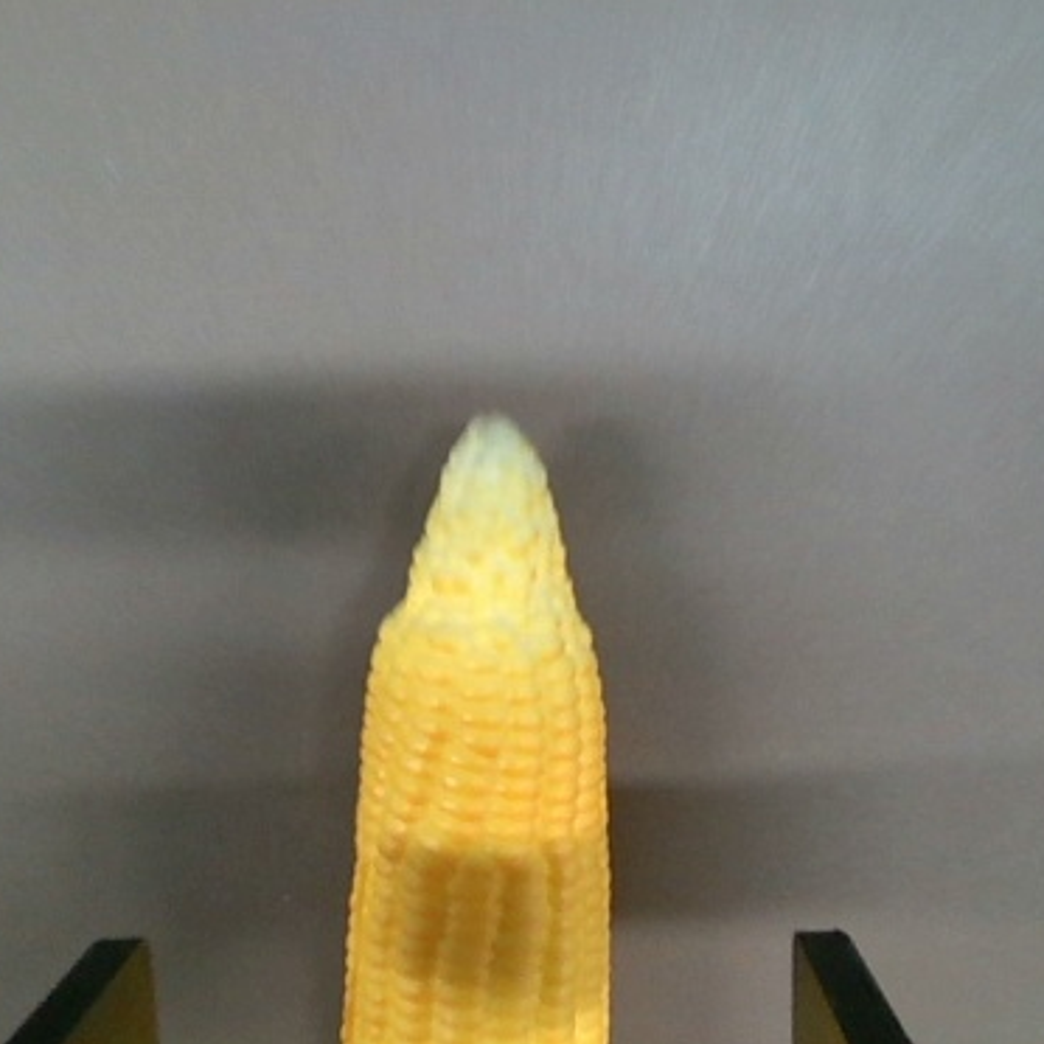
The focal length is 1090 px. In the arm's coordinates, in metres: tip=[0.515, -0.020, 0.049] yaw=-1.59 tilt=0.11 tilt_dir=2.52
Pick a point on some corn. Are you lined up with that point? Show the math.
Corn: pixel (478, 809)
Where the gripper would land: (477, 952)
Offset right in the image ≈ 0.001 m
Offset up in the image ≈ 0.022 m
Image right, in the arm's axes = (cos(yaw), sin(yaw)) = (cos(-1.59), sin(-1.59)) = (-0.019, -1.000)
Image up, in the arm's axes = (-sin(yaw), cos(yaw)) = (1.000, -0.019)
Move = offset right × image right + offset up × image up = 0.001 × (-0.019, -1.000) + 0.022 × (1.000, -0.019) = (0.022, -0.001) m
Goal = tip + move = (0.515, -0.020) + (0.022, -0.001) = (0.537, -0.021) m
Length of the move = √(0.022² + (-0.001)²) = 0.022 m
Lined up (within 0.02 m)? 0.022 ≥ 0.02, so no
